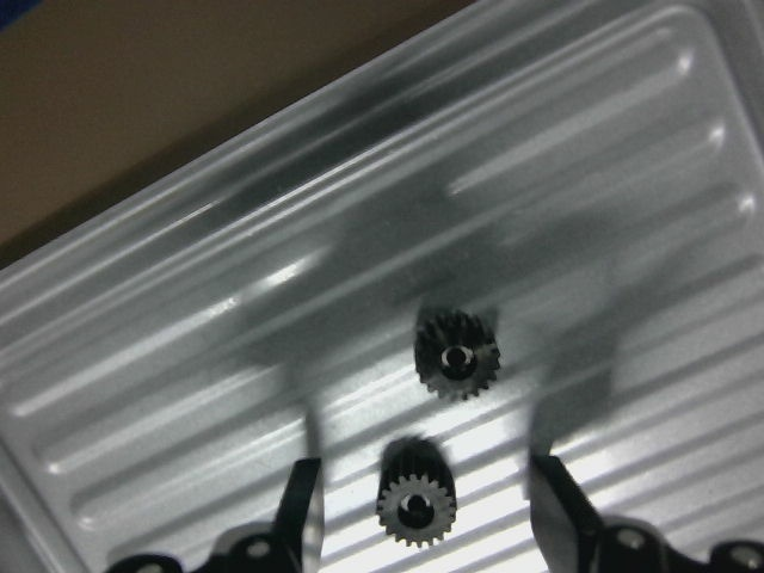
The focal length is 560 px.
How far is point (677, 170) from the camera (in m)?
0.137
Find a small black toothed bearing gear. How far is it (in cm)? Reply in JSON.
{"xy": [455, 349], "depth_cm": 13.9}
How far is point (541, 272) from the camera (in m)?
0.143
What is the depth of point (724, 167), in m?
0.136
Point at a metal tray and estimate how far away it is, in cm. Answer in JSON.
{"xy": [542, 167], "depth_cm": 13.9}
